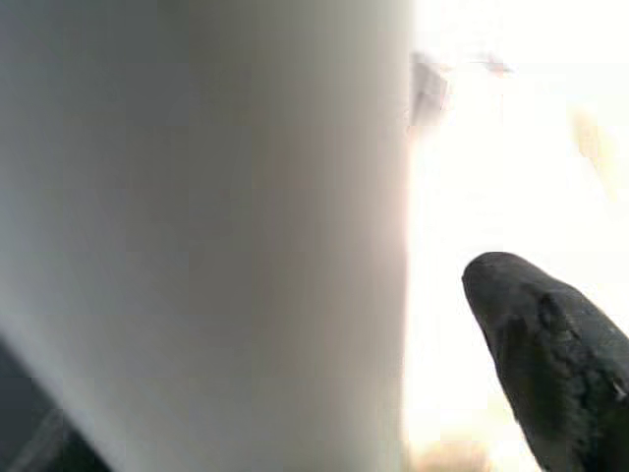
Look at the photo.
Check: pixel (x=142, y=64) nearer than 3.4 inches to camera? Yes or no?
Yes
What is the distance between the camera and pixel (x=507, y=267)? No need to be exact.
3 inches
Can you tell how far pixel (x=50, y=259) is from the camera? No need to be exact.
3 inches
